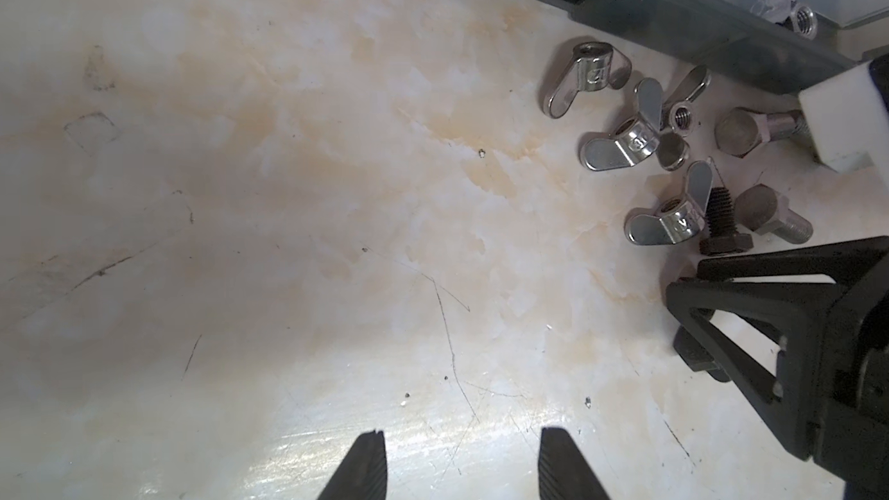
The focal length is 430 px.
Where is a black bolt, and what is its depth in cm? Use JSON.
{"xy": [723, 242], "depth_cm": 22.5}
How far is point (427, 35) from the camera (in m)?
0.185
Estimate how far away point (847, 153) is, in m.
0.139
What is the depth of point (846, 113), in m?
0.138
